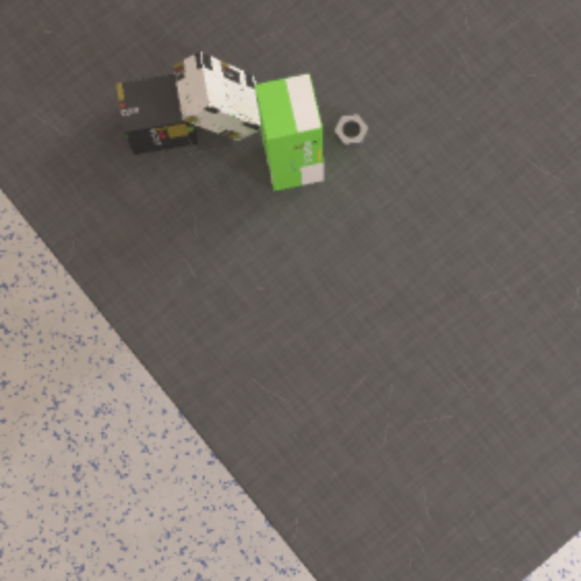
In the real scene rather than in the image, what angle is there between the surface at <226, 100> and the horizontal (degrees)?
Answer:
56
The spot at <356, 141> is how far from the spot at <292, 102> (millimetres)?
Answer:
117
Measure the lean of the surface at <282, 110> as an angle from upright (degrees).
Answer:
90
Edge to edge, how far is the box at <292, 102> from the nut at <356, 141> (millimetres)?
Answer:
18
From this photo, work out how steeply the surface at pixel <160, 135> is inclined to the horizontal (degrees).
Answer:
89
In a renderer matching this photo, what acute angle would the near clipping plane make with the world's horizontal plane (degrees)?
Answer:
16
